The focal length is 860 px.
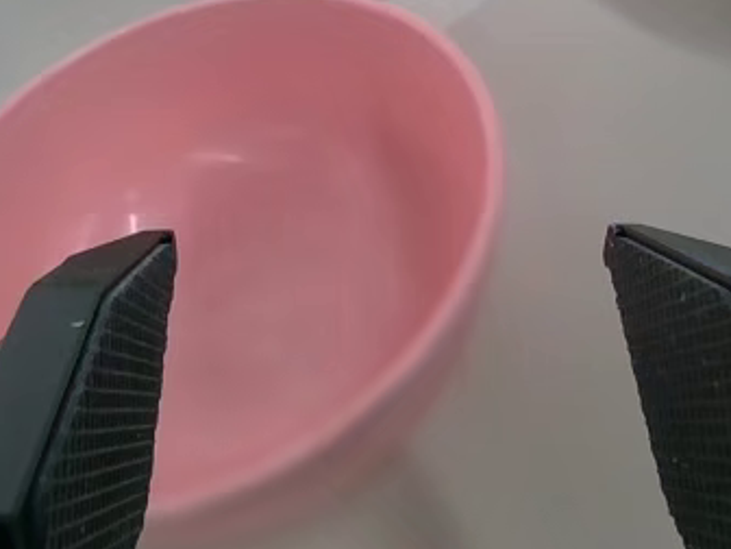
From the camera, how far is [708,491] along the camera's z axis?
83mm

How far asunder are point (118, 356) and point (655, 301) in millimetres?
56

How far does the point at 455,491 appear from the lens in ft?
0.615

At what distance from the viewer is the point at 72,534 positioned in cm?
6.5

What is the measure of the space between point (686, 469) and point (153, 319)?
0.056 meters

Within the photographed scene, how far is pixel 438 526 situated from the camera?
18.5 cm

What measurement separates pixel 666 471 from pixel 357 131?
0.146 meters

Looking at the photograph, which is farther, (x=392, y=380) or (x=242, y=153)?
(x=242, y=153)

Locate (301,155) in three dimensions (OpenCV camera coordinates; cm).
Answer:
(-1.8, -3.3, 23.2)

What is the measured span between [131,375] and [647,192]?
16.8 cm

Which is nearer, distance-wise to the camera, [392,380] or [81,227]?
[392,380]

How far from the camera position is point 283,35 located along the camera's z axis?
0.729ft

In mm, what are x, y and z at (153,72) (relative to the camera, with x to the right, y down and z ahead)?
(-59, -56, 230)

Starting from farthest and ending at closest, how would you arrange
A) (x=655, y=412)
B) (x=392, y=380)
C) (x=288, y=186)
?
(x=288, y=186) → (x=392, y=380) → (x=655, y=412)

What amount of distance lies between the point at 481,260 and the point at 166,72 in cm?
11.3

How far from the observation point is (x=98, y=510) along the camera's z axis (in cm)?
7.1

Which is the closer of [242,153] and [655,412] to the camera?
[655,412]

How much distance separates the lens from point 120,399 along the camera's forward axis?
0.078m

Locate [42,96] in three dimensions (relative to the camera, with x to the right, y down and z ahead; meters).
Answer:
(-0.086, -0.047, 0.221)

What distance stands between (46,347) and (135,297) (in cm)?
1.5

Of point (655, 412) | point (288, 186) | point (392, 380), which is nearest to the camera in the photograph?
point (655, 412)

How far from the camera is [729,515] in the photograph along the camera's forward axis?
79 millimetres

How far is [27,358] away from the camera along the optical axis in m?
0.069
